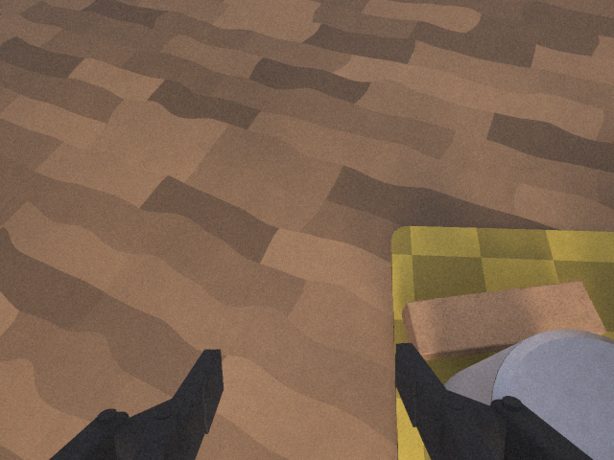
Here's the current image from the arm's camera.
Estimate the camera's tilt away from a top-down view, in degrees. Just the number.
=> 29
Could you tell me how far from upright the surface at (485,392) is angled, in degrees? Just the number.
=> 0
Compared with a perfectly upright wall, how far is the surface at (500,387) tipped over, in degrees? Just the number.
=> 45
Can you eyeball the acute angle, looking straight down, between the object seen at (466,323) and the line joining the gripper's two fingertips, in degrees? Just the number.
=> 4
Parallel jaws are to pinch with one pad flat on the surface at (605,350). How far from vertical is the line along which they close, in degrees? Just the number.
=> 0
